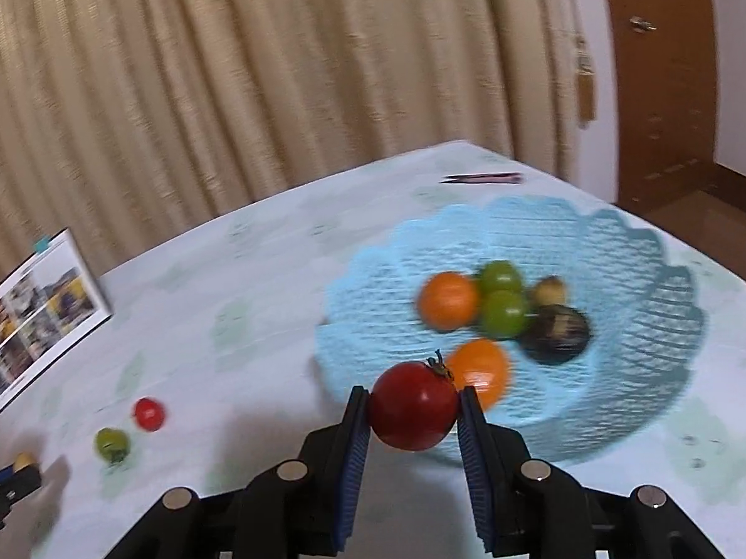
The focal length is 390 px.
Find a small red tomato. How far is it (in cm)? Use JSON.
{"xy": [412, 402], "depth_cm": 11.2}
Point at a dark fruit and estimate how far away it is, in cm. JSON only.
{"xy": [558, 331], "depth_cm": 20.5}
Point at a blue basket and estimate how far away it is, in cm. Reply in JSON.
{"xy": [639, 303], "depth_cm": 20.9}
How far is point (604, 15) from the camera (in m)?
1.009
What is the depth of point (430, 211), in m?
0.416
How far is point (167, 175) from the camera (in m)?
0.730
